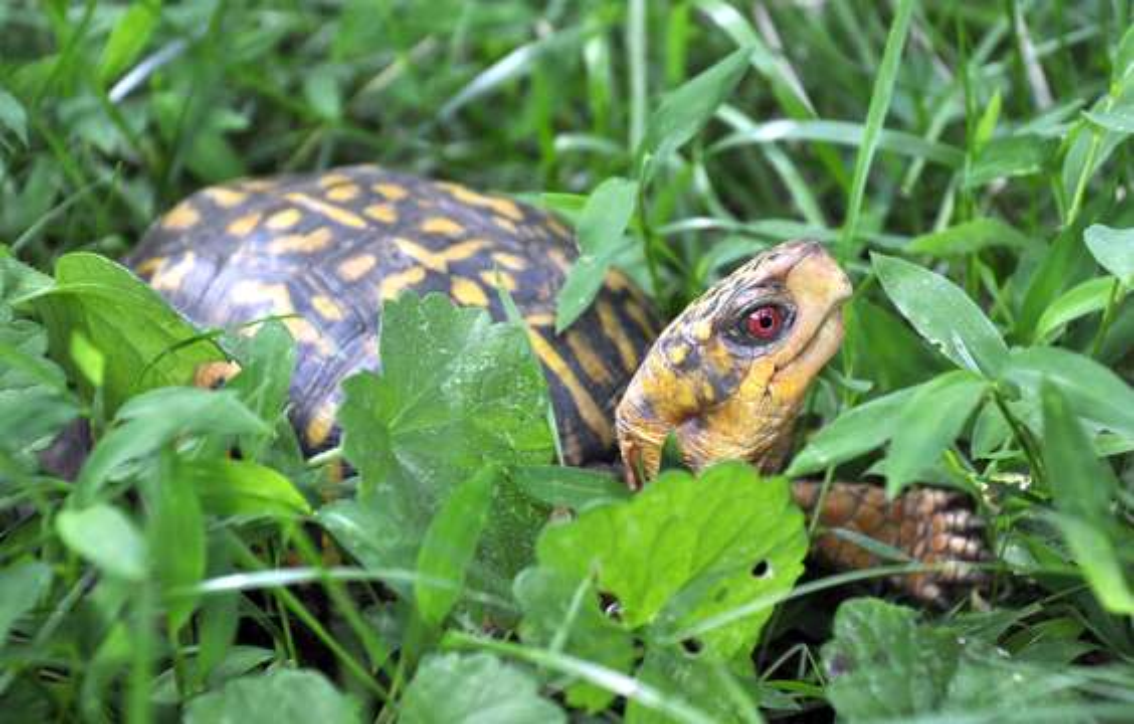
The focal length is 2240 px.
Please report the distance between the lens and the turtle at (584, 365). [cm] It's 41.9 centimeters away.
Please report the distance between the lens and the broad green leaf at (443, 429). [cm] It's 34.0 centimeters away.
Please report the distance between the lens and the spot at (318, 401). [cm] It's 40.7 centimeters away.
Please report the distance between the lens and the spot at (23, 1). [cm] It's 54.0 centimeters away.
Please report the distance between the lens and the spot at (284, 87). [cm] It's 54.9 centimeters away.
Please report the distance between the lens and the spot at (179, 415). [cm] It's 31.0 centimeters away.
